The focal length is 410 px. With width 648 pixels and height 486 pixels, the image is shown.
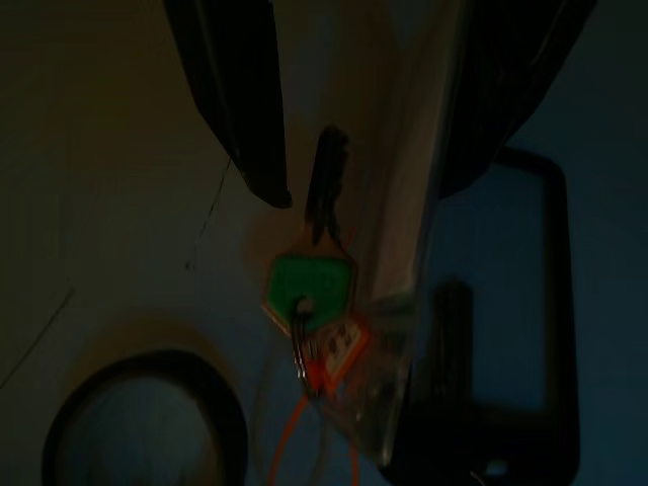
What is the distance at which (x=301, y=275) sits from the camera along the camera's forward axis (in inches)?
3.48

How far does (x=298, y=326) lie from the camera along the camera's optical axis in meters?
0.089

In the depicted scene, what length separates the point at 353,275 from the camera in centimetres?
8.6

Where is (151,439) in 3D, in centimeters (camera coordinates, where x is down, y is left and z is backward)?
(4.9, 4.2, -9.8)

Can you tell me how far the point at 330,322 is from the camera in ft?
0.284

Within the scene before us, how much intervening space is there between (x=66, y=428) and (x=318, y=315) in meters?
0.053

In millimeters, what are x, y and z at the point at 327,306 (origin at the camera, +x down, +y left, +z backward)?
(14, -1, -87)

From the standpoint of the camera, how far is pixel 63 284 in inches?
4.43

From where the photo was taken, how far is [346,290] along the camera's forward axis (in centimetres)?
8.6

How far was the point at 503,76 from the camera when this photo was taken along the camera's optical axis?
66 mm

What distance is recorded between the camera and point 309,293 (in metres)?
0.088
